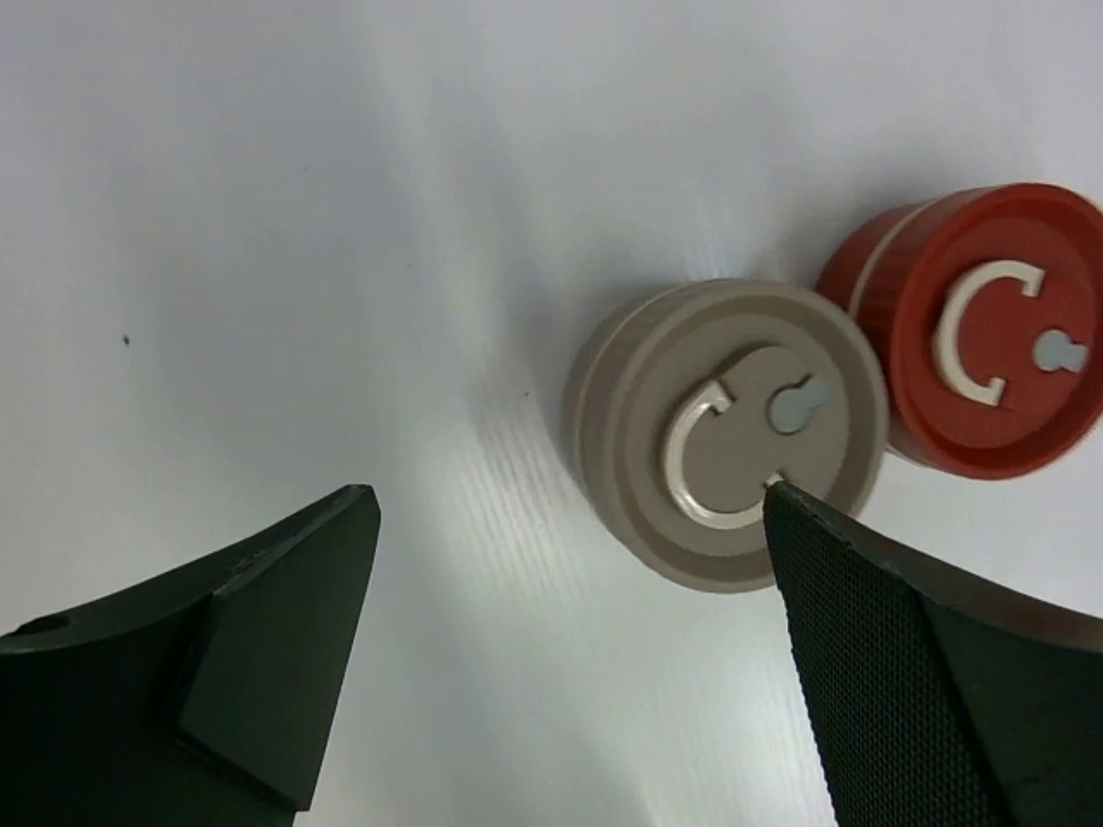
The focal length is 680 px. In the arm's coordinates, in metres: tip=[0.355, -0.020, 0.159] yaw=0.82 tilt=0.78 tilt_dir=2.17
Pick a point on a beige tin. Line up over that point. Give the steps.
Beige tin: pixel (733, 431)
Going straight down, the gripper lands at: (500, 424)
Error right in the image ≈ 0.076 m
Error up in the image ≈ 0.002 m
Image right, in the arm's axes = (cos(yaw), sin(yaw)) = (cos(0.82), sin(0.82)) = (0.682, 0.731)
Image up, in the arm's axes = (-sin(yaw), cos(yaw)) = (-0.731, 0.682)
Move = error right * image right + error up * image up = 0.076 * (0.682, 0.731) + 0.002 * (-0.731, 0.682) = (0.050, 0.057) m
New position = tip + move = (0.355, -0.020) + (0.050, 0.057) = (0.405, 0.037) m
Length of the move = sqrt(0.050^2 + 0.057^2) = 0.076 m
Lined up before the move (within 0.02 m)? 0.076 >= 0.02, so no
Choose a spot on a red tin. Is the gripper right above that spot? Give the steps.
Red tin: pixel (976, 329)
Going straight down, the gripper lands at: (500, 424)
Error right in the image ≈ 0.177 m
Error up in the image ≈ 0.038 m
Image right, in the arm's axes = (cos(yaw), sin(yaw)) = (cos(0.82), sin(0.82)) = (0.682, 0.731)
Image up, in the arm's axes = (-sin(yaw), cos(yaw)) = (-0.731, 0.682)
Move = error right * image right + error up * image up = 0.177 * (0.682, 0.731) + 0.038 * (-0.731, 0.682) = (0.093, 0.155) m
New position = tip + move = (0.355, -0.020) + (0.093, 0.155) = (0.448, 0.135) m
Length of the move = sqrt(0.093^2 + 0.155^2) = 0.181 m
Lined up (within 0.02 m)? 0.181 >= 0.02, so no
